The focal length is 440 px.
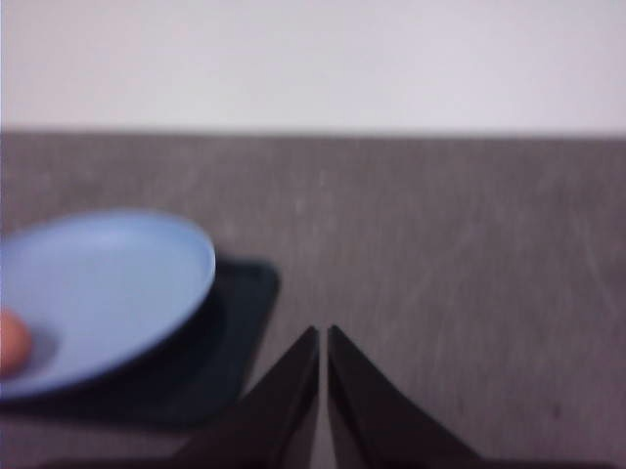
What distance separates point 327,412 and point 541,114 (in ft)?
1.951

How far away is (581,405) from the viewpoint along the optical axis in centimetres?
25.4

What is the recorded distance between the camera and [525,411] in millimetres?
250

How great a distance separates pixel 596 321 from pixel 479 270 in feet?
0.291

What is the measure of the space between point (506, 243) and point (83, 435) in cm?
35.3

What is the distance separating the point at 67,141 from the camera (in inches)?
26.43

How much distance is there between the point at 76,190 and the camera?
0.513 m

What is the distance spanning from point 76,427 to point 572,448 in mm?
266

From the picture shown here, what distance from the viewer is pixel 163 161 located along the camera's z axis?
59.1 centimetres

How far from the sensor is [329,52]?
2.102 feet

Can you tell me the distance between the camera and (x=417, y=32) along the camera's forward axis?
0.620 metres

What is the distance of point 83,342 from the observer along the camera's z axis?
293mm

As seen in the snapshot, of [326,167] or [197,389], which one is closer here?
[197,389]

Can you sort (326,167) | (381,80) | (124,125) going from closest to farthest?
(326,167) → (381,80) → (124,125)

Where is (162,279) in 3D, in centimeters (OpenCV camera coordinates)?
(-12.3, 3.6, 34.4)

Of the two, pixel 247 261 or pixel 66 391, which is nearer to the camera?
pixel 66 391

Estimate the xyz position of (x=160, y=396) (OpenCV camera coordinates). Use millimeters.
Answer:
(-93, 94, 258)

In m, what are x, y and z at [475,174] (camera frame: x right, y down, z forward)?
(0.188, -0.072, 0.541)

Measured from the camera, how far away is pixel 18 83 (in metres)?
0.697

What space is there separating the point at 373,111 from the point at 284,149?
15.6cm

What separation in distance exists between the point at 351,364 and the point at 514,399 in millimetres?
203

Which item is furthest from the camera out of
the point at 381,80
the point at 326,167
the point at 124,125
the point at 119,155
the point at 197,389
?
the point at 124,125

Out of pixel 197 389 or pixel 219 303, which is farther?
pixel 219 303
